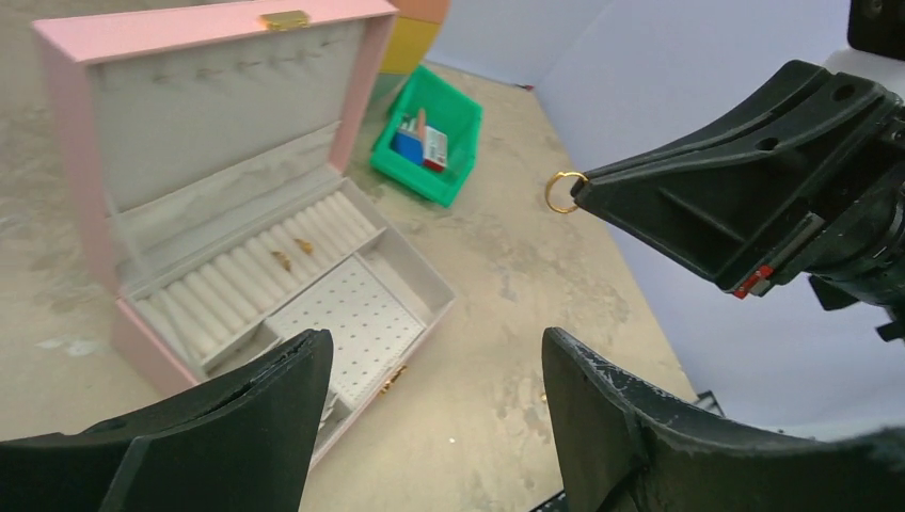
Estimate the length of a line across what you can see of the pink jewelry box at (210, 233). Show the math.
Physical span: about 23.3 cm
Edge pixels: (87, 259), (369, 202)
Apparent span = sqrt((369 - 87)^2 + (259 - 202)^2) = 288 px
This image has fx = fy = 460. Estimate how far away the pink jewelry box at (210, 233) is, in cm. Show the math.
Depth = focal length * physical span / apparent span = 460 * 23.3 / 288 = 37.2 cm
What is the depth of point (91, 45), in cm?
18.8
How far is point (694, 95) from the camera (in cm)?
79.6
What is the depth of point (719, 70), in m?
0.763
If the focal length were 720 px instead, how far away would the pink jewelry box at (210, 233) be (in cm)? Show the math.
Depth = focal length * physical span / apparent span = 720 * 23.3 / 288 = 58.2 cm
